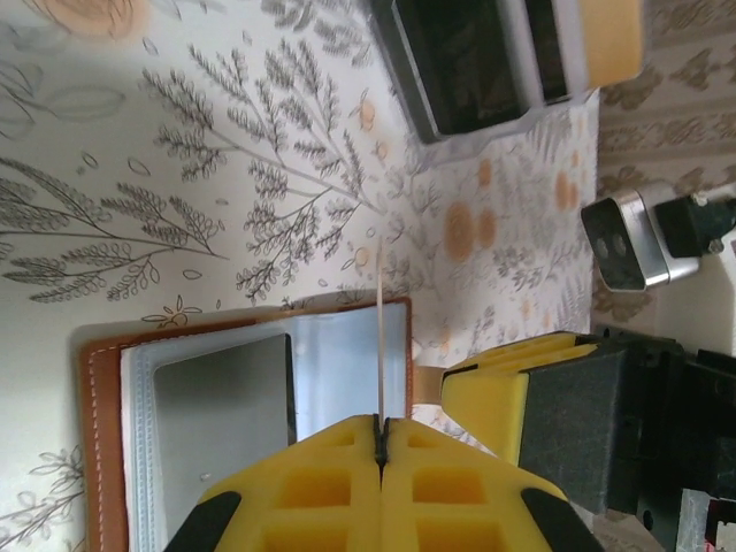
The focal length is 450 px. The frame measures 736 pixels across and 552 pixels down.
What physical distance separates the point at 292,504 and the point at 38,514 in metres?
0.10

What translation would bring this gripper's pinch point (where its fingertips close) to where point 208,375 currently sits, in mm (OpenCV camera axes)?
(-54, -3, 49)

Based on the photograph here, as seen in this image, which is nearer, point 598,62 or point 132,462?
point 132,462

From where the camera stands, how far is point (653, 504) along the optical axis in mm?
157

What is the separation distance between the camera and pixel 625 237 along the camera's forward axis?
17.9 centimetres

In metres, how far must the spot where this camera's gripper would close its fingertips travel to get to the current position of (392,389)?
0.13

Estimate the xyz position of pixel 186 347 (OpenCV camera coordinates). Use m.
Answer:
(-0.057, 0.022, 0.137)

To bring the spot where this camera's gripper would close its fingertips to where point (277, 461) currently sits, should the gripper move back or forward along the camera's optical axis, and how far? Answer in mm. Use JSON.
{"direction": "back", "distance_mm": 22}

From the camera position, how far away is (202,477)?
144 millimetres

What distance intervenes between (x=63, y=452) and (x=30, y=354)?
2.9cm

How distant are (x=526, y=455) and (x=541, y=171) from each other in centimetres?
30.3

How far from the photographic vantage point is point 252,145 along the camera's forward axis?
0.17 meters

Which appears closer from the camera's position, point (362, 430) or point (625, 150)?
point (362, 430)

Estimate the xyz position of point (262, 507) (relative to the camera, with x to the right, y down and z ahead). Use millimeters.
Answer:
(-15, 31, 59)

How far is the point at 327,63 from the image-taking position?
0.19 meters

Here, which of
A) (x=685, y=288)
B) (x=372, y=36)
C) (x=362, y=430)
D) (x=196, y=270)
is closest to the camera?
(x=362, y=430)

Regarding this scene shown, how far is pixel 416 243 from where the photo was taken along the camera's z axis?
9.94 inches

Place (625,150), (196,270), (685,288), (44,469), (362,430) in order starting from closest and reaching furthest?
(362,430)
(44,469)
(196,270)
(685,288)
(625,150)

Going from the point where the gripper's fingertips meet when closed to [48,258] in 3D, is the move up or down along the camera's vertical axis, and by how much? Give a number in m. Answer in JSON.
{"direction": "up", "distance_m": 0.039}

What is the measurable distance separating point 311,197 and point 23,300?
10.6 centimetres

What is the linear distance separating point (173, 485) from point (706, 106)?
0.67 m

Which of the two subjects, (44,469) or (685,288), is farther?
(685,288)

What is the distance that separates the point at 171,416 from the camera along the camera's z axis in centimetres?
13.4

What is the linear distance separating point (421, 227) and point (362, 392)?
0.10 meters

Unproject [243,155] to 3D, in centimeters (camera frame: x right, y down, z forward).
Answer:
(-4.7, -4.4, 16.2)

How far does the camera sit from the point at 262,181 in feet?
0.56

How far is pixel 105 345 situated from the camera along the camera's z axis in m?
0.13
